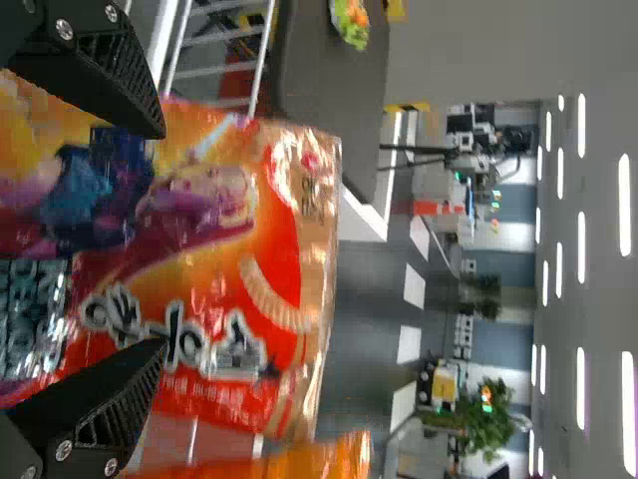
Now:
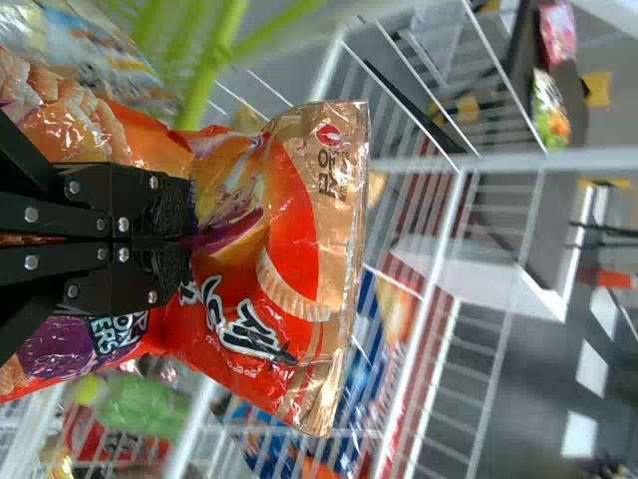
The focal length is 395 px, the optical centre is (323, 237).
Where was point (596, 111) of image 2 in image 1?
[395, 24]
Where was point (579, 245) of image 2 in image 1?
[393, 167]
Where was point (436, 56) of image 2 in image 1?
out of view
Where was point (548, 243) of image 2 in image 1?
[362, 154]
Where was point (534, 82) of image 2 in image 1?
out of view
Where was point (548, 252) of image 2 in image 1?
[363, 164]
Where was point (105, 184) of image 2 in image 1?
moved
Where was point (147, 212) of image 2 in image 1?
moved
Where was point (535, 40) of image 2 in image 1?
out of view
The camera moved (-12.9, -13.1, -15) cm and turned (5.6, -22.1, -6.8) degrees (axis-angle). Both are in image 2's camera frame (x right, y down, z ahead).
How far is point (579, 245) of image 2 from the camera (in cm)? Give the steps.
Same point in image 1: (393, 167)
Lens distortion: small
Corrected for the turn = (393, 167) rotated by (-5.6, 22.1, 6.8) degrees = (576, 219)
Parallax in y = 219 - 245 = -26 px
Pixels from centre = 219 - 237 = -18 px
Depth = (focal length * move down - pixels from centre * move ahead) / parallax = (395 * (-13.1) - (-18) * (-15)) / (-26) = (-5174.5 - 270) / (-26) = -5444.5 / (-26) = 209.4 cm
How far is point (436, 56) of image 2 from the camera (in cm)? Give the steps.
Same point in image 1: out of view, so can't triangulate
Estimated depth ~ 190.4 cm
